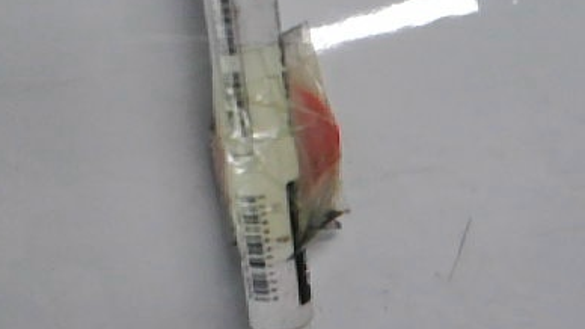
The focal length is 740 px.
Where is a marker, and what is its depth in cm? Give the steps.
Location: (251, 109)
Opposite edges: (220, 158), (296, 148)
Size in the image = √((296 − 220)² + (158 − 148)²) = 77 px
True size ≈ 1.6 cm
Depth = focal length × true size / size in the image = 740 × 1.6 / 77 = 15.4 cm
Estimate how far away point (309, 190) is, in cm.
16.6
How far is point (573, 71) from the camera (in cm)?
19.2
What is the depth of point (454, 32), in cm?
18.5
